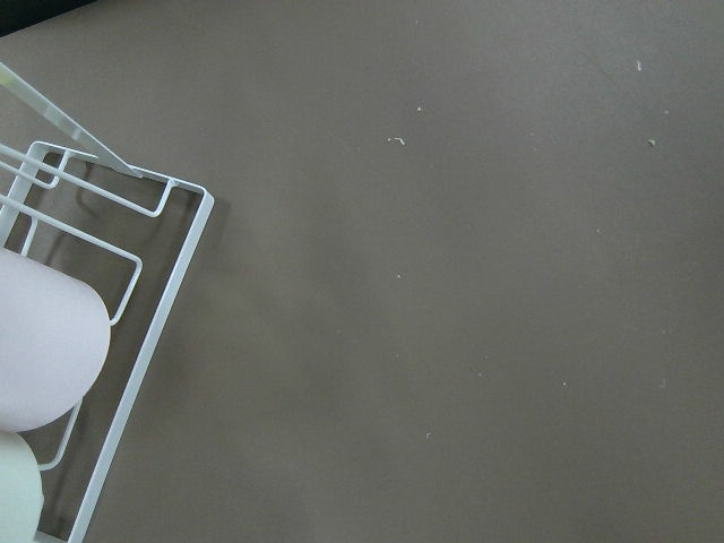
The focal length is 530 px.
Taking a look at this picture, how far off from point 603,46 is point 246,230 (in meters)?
0.27

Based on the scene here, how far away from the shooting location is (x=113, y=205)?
0.35 m

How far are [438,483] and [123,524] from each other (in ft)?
0.60

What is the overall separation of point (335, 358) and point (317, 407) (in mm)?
31

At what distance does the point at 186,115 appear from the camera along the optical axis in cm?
36.3

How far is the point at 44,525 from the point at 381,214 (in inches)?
10.77

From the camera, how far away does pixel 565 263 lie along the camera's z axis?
32.0cm

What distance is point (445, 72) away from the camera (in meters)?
0.35

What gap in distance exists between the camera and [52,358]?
21.7cm

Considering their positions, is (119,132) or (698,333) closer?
(698,333)

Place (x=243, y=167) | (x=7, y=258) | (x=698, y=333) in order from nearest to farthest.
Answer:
(x=7, y=258), (x=698, y=333), (x=243, y=167)

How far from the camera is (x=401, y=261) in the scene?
32.8 cm

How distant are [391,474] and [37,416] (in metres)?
0.18

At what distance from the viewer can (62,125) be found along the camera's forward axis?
0.951 feet

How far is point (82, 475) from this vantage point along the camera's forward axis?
31.2cm

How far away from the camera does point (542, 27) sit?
357 mm

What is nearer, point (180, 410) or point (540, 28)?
point (180, 410)

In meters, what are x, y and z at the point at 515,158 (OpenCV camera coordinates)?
(0.098, -0.074, 0.338)

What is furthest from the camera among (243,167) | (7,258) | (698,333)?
(243,167)

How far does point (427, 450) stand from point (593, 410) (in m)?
0.10

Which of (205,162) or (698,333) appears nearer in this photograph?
(698,333)

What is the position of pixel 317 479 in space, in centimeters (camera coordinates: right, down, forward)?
(-2.6, 11.8, 30.3)

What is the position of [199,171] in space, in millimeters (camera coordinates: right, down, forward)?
(-109, -69, 352)
